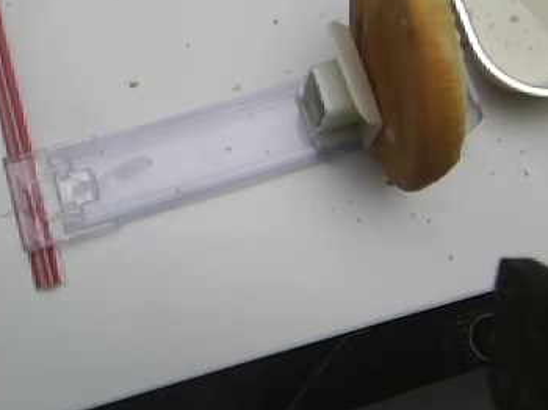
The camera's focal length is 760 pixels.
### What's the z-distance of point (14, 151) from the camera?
307 millimetres

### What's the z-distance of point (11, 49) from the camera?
313 millimetres

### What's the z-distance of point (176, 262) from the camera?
303 millimetres

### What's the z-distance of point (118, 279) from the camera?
301 millimetres

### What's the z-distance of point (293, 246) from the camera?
306 millimetres

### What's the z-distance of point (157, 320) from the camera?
300 millimetres

